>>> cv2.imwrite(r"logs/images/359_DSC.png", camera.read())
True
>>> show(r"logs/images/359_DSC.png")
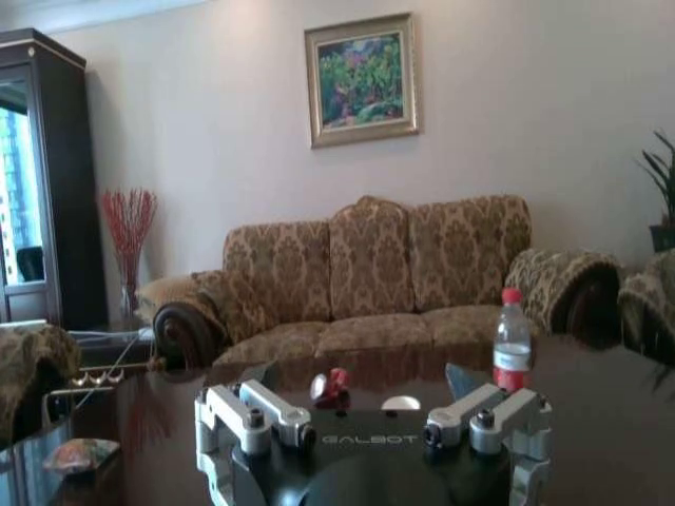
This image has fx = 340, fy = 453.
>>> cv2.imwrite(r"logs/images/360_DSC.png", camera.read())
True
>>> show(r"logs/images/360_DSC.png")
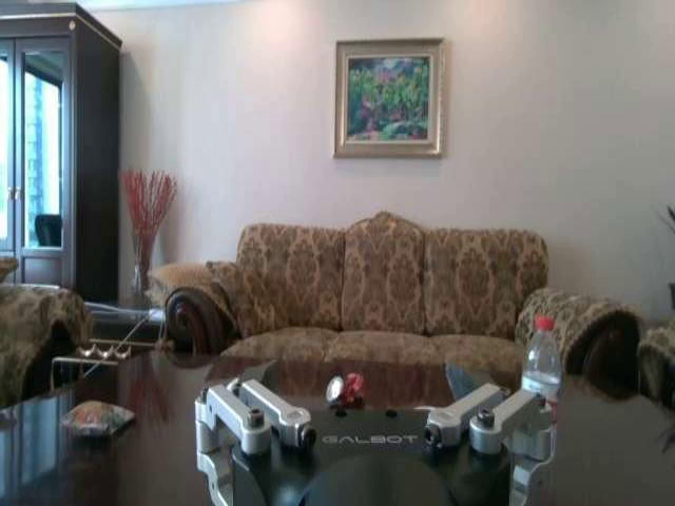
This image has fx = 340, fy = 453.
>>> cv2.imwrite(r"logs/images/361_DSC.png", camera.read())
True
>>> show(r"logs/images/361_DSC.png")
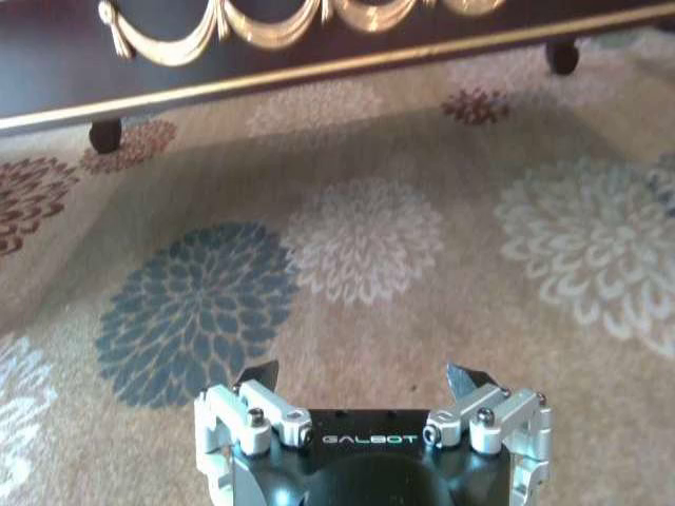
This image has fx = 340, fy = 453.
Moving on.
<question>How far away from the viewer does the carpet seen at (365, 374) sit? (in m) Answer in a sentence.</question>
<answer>Its depth is about 0.55 m.</answer>
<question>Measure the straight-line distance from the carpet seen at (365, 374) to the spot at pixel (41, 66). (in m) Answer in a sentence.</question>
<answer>My estimate is 0.54 m.</answer>
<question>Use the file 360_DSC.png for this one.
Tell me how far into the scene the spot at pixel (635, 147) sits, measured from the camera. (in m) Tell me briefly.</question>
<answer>Roughly 2.31 m.</answer>
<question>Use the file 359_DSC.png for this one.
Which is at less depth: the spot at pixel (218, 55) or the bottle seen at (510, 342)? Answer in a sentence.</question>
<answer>The bottle seen at (510, 342) is closer.</answer>
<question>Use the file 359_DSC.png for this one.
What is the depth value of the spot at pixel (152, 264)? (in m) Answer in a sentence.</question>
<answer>Its depth is about 2.71 m.</answer>
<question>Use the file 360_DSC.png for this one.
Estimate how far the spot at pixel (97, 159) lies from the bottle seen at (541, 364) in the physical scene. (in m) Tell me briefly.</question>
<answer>Roughly 3.01 m.</answer>
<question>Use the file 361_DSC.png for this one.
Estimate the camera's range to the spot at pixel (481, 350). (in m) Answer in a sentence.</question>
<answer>The camera is 0.55 m from the spot at pixel (481, 350).</answer>
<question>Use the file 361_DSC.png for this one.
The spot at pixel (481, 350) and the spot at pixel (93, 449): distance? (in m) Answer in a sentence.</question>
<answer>That's roughly 0.61 m.</answer>
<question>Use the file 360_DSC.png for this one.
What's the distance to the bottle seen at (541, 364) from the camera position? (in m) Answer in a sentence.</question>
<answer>The camera is 0.66 m from the bottle seen at (541, 364).</answer>
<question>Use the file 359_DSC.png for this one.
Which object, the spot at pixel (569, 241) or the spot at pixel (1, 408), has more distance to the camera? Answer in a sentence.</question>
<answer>The spot at pixel (569, 241) is further.</answer>
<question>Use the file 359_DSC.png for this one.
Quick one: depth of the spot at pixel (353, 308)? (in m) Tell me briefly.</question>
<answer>2.18 m or so.</answer>
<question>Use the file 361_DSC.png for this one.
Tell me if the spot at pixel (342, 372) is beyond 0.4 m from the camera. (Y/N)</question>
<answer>Y</answer>
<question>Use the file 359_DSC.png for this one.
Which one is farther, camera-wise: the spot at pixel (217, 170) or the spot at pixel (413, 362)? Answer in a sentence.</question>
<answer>My answer is the spot at pixel (217, 170).</answer>
